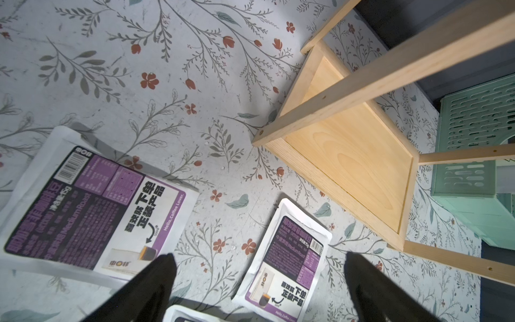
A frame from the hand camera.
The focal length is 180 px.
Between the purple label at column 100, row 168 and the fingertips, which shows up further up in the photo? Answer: The purple label at column 100, row 168 is further up in the photo.
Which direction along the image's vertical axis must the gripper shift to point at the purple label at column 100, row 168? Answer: I'd say up.
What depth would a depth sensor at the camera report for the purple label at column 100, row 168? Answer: About 14.6cm from the camera.
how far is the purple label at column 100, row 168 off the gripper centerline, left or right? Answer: Looks like 12.6cm left.
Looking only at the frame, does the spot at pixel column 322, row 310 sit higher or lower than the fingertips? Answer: In the frame, the spot at pixel column 322, row 310 appears lower than the fingertips.
